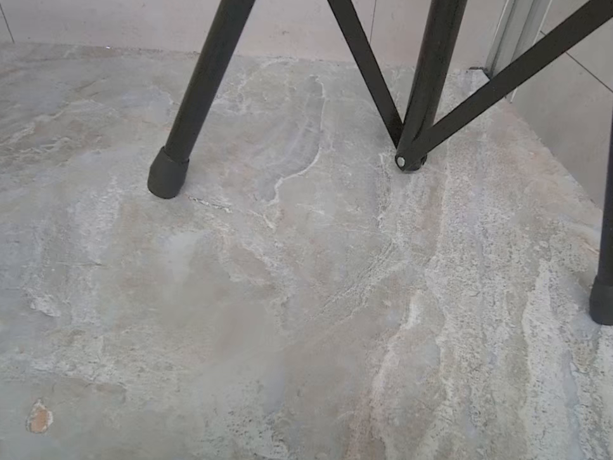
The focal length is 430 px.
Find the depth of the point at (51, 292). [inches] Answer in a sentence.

The point at (51, 292) is at a depth of 9.1 in.

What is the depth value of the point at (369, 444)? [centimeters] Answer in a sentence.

Looking through the camera, the point at (369, 444) is about 17.9 cm away.

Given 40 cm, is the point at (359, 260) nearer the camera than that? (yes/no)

yes

